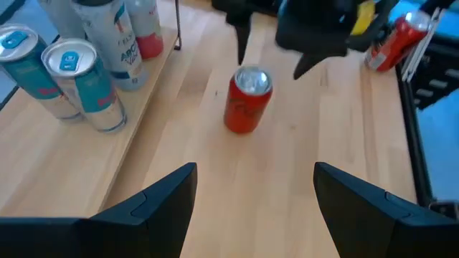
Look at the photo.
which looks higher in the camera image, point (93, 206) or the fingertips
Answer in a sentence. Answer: The fingertips are higher in the camera image.
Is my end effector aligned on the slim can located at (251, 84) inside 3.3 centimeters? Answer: yep
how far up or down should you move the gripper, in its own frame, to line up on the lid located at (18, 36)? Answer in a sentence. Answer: The gripper's vertical error to the lid located at (18, 36), expressed in its own frame, is 67 millimeters up.
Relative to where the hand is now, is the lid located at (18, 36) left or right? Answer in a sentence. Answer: For alignment with the lid located at (18, 36), the direction of travel is left.
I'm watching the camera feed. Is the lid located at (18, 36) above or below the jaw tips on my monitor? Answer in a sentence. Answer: In the image, the lid located at (18, 36) is above the jaw tips.
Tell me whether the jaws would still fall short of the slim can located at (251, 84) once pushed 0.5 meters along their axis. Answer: nope
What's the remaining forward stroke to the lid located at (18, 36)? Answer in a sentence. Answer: Along the gripper's pointing direction, the lid located at (18, 36) lies ahead of the fingertips by 169 millimeters.
